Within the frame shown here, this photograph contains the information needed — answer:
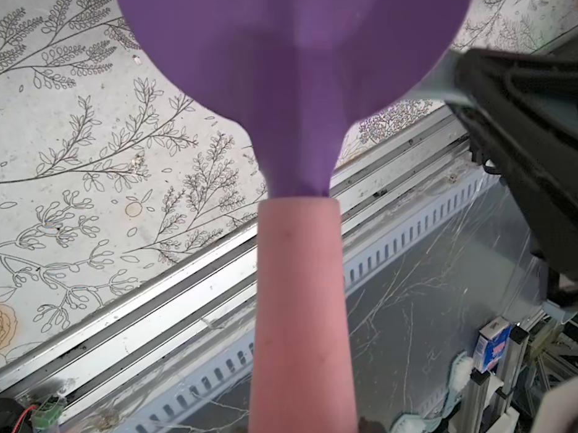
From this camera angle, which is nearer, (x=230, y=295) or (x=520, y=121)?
(x=520, y=121)

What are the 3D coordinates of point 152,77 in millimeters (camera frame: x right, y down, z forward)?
(-70, -67, 215)

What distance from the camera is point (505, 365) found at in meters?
0.796

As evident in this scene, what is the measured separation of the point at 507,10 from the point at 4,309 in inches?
16.76

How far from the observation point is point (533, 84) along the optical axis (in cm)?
13.2

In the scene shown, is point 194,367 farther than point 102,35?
Yes

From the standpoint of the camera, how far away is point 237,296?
317mm

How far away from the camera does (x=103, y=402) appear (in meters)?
0.287

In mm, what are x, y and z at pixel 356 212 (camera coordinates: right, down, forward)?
(59, -4, 359)

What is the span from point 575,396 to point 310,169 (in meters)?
0.106

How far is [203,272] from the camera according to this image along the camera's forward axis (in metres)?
0.292

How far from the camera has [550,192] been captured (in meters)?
0.133

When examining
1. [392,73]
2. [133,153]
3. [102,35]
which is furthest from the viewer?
[133,153]

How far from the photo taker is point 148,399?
1.016 ft

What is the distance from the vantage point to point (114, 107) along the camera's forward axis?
8.31 inches

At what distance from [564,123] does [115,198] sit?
210 mm

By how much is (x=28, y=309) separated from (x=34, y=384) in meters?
0.052

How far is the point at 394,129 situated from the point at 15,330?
0.947 ft

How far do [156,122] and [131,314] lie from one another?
12.0 cm

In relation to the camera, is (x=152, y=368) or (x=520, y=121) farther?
(x=152, y=368)

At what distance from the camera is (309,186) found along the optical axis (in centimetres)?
8.1

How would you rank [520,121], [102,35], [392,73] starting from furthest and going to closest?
[102,35] > [520,121] > [392,73]

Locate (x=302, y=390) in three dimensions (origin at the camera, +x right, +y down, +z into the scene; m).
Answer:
(0.003, 0.029, 0.075)
